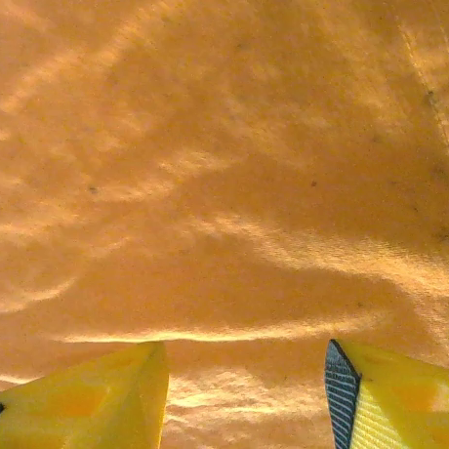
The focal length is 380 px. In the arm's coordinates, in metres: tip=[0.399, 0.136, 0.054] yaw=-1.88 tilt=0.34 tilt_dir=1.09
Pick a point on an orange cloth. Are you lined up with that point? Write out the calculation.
Orange cloth: pixel (239, 171)
Spot straight below the gripper: (286, 275)
Gap right in the picture ≈ -0.015 m
Gap up in the picture ≈ 0.035 m
Picture right, in the arm's axes = (cos(yaw), sin(yaw)) = (cos(-1.88), sin(-1.88)) = (-0.304, -0.953)
Picture up, in the arm's axes = (-sin(yaw), cos(yaw)) = (0.953, -0.304)
Move = gap right × picture right + gap up × picture up = -0.015 × (-0.304, -0.953) + 0.035 × (0.953, -0.304) = (0.038, 0.004) m
Target = tip + move = (0.399, 0.136) + (0.038, 0.004) = (0.437, 0.140) m
Length of the move = √(0.038² + 0.004²) = 0.038 m
Lined up (within 0.02 m)? 0.038 ≥ 0.02, so no
